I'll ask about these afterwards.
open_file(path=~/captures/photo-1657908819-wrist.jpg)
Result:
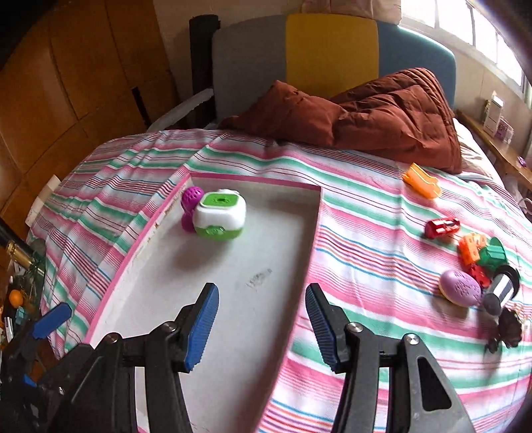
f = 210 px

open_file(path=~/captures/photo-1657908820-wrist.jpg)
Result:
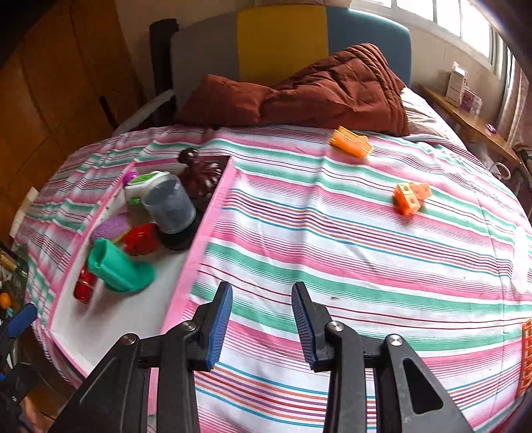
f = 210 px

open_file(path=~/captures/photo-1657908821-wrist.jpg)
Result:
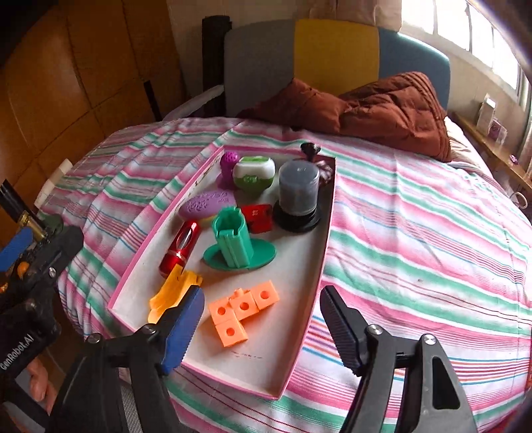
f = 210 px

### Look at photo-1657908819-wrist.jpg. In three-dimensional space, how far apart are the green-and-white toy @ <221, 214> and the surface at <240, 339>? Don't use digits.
Eleven centimetres.

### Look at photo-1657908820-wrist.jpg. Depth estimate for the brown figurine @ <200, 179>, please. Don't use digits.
Twenty-two centimetres.

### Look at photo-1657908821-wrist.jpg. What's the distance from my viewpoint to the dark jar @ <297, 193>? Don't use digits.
Twenty centimetres.

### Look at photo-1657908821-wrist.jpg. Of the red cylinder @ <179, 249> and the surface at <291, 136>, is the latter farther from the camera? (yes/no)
Yes.

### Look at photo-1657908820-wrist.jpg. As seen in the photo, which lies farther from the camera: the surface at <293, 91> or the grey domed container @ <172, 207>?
The surface at <293, 91>.

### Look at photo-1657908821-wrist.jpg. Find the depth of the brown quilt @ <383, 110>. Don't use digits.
Thirty-two centimetres.

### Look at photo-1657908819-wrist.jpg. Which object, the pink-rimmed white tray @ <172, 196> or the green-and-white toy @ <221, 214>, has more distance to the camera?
The pink-rimmed white tray.

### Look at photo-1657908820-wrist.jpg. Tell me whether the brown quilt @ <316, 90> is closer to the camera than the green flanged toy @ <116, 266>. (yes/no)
No.

